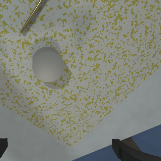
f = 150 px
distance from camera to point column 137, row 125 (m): 0.399
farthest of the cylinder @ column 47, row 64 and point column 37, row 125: point column 37, row 125
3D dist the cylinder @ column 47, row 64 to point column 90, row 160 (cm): 167.3
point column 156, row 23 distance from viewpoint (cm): 30.5
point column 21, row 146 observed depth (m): 0.335
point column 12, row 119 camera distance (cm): 30.2
